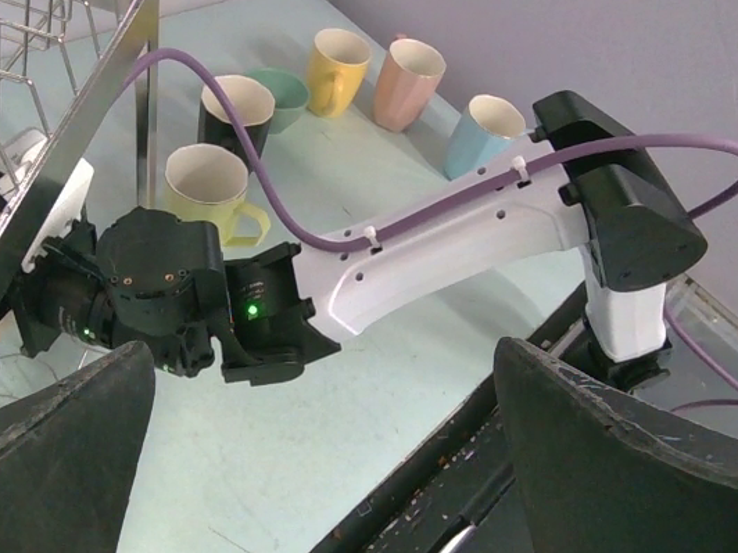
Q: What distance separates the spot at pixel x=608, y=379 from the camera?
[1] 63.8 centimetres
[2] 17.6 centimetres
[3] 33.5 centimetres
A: [1] 63.8 centimetres
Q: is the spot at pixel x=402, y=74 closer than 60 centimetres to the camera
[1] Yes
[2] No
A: [2] No
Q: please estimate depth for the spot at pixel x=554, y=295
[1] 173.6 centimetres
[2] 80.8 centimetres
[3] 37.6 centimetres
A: [2] 80.8 centimetres
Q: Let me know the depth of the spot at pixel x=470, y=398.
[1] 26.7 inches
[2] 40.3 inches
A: [1] 26.7 inches
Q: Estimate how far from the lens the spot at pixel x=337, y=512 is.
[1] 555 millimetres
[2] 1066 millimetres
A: [1] 555 millimetres
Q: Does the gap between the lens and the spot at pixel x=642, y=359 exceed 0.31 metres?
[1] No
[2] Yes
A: [2] Yes
